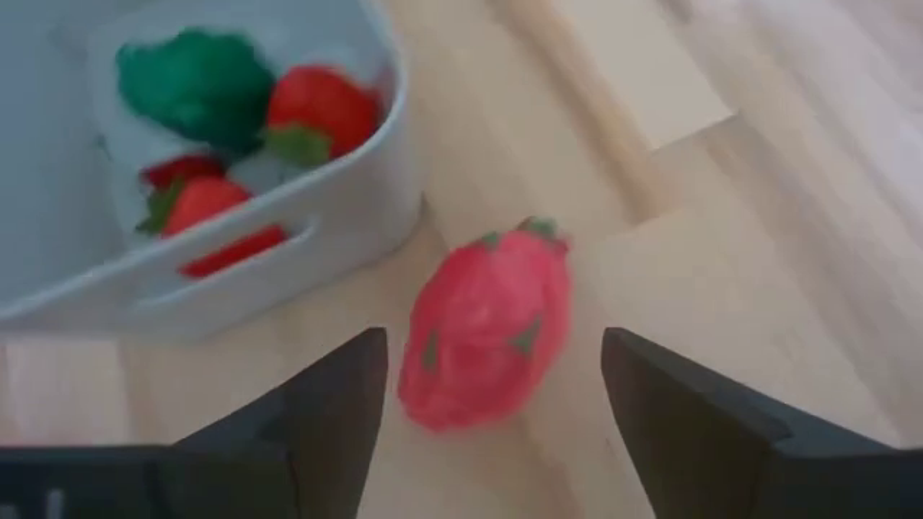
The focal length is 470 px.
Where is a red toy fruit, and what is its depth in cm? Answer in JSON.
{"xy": [492, 309], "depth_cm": 13.2}
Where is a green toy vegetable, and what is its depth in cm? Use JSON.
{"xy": [196, 81], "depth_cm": 16.6}
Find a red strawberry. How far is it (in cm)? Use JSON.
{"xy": [322, 120], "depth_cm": 16.9}
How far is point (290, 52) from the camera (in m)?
0.224
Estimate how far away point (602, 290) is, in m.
0.176
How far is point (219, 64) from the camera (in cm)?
17.3
